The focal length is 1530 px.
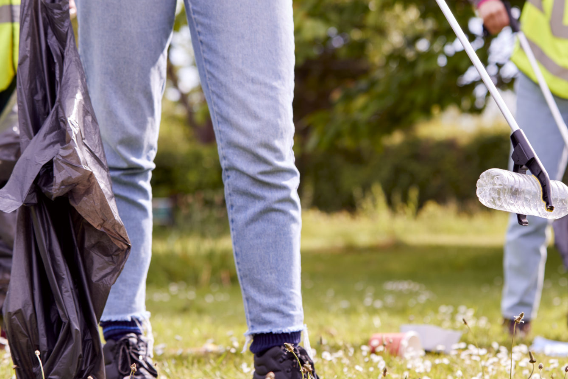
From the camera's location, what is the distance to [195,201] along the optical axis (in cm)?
1452

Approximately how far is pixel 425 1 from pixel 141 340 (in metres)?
10.4

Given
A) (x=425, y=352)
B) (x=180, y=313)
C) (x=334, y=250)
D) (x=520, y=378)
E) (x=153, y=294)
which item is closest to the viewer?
(x=520, y=378)

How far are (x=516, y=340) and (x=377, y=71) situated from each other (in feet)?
32.3

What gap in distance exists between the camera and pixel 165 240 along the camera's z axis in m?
14.4

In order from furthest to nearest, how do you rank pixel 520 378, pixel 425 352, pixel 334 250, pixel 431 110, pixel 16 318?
pixel 334 250 > pixel 431 110 > pixel 425 352 > pixel 520 378 > pixel 16 318

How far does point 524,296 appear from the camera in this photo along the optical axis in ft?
21.6

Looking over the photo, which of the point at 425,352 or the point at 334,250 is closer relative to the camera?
the point at 425,352

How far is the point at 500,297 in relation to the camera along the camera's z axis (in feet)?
32.7

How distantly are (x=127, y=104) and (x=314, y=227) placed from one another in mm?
20570

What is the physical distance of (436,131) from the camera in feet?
107

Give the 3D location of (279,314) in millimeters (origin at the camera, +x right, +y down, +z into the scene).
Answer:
(-11, 307, 3780)

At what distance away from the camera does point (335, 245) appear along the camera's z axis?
21595 mm

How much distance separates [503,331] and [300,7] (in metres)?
8.09

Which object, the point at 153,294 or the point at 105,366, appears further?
the point at 153,294

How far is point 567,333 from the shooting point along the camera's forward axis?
683 centimetres

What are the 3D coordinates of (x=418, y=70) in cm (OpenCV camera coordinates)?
(119, -105, 1355)

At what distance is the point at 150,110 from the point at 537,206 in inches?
44.1

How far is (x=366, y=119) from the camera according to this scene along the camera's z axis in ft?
47.1

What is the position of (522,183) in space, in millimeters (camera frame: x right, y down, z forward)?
(538, -13, 3447)

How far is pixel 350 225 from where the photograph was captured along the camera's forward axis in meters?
23.7

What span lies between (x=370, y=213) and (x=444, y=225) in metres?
1.27

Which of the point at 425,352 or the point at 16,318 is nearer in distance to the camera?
the point at 16,318
